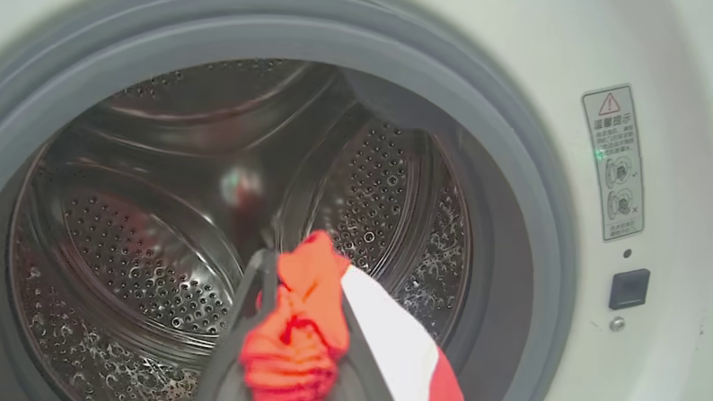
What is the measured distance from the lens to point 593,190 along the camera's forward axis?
22.4cm

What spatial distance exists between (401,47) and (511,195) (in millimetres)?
86

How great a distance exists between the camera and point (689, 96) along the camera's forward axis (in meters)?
0.212

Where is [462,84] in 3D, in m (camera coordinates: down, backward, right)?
(-0.046, -0.185, 0.041)

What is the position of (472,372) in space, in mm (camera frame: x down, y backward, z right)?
(106, -276, 70)

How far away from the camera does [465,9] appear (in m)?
0.183

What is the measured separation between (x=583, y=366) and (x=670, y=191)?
0.101 meters

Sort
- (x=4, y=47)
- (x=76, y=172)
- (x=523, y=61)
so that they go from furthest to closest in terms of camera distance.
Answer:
1. (x=76, y=172)
2. (x=523, y=61)
3. (x=4, y=47)

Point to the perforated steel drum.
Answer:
(140, 247)

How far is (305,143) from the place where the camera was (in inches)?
20.19

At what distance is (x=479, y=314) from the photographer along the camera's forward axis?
10.83 inches

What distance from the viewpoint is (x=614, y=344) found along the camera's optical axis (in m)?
0.255

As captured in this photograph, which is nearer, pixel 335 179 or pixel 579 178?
pixel 579 178

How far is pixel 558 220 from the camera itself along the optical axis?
0.219 meters

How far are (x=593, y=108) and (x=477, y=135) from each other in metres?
0.058

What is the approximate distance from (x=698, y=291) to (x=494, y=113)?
153 mm

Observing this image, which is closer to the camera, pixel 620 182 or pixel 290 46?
pixel 290 46

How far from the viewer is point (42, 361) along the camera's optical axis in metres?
0.232
